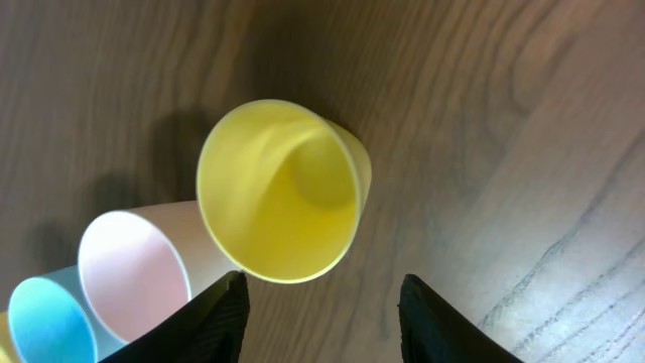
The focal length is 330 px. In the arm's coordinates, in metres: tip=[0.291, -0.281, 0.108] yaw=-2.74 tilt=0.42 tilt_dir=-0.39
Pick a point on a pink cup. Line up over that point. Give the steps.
Pink cup: pixel (153, 260)
Going straight down, the gripper lands at: (377, 212)
Gap right in the image ≈ -0.132 m
Gap up in the image ≈ -0.031 m
Image right, in the arm's axes = (cos(yaw), sin(yaw)) = (cos(-2.74), sin(-2.74)) = (-0.920, -0.391)
Image up, in the arm's axes = (-sin(yaw), cos(yaw)) = (0.391, -0.920)
Move = gap right × image right + gap up × image up = -0.132 × (-0.920, -0.391) + (-0.031) × (0.391, -0.920) = (0.109, 0.080) m
Goal = tip + move = (0.291, -0.281) + (0.109, 0.080) = (0.400, -0.201) m
Length of the move = √(0.109² + 0.080²) = 0.135 m
Lined up already (within 0.02 m)? 0.135 ≥ 0.02, so no
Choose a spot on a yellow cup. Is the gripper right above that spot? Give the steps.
Yellow cup: pixel (285, 167)
Going straight down, the gripper lands at: (377, 212)
Gap right in the image ≈ -0.056 m
Gap up in the image ≈ 0.027 m
Image right, in the arm's axes = (cos(yaw), sin(yaw)) = (cos(-2.74), sin(-2.74)) = (-0.920, -0.391)
Image up, in the arm's axes = (-sin(yaw), cos(yaw)) = (0.391, -0.920)
Move = gap right × image right + gap up × image up = -0.056 × (-0.920, -0.391) + 0.027 × (0.391, -0.920) = (0.062, -0.003) m
Goal = tip + move = (0.291, -0.281) + (0.062, -0.003) = (0.353, -0.284) m
Length of the move = √(0.062² + (-0.003)²) = 0.062 m
Lined up (within 0.02 m)? 0.062 ≥ 0.02, so no
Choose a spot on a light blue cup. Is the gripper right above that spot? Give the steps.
Light blue cup: pixel (58, 334)
Going straight down, the gripper lands at: (377, 212)
Gap right in the image ≈ -0.200 m
Gap up in the image ≈ -0.085 m
Image right, in the arm's axes = (cos(yaw), sin(yaw)) = (cos(-2.74), sin(-2.74)) = (-0.920, -0.391)
Image up, in the arm's axes = (-sin(yaw), cos(yaw)) = (0.391, -0.920)
Move = gap right × image right + gap up × image up = -0.200 × (-0.920, -0.391) + (-0.085) × (0.391, -0.920) = (0.151, 0.156) m
Goal = tip + move = (0.291, -0.281) + (0.151, 0.156) = (0.442, -0.125) m
Length of the move = √(0.151² + 0.156²) = 0.217 m
Lined up (within 0.02 m)? 0.217 ≥ 0.02, so no
